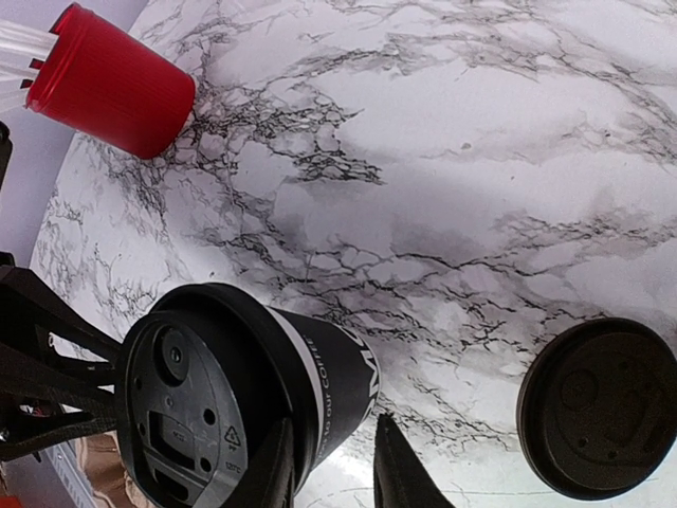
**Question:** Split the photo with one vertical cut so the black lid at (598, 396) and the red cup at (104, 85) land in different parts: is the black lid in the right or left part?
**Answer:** right

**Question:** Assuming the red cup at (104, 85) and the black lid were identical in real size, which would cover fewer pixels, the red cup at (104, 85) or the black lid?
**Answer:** the red cup

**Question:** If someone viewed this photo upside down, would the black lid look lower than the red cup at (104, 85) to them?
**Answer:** no

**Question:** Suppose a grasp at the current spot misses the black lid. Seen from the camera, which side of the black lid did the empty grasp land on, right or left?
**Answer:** left

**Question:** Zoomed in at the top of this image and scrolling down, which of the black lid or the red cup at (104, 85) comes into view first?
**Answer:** the red cup

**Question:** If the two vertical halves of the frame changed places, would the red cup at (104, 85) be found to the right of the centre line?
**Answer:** yes

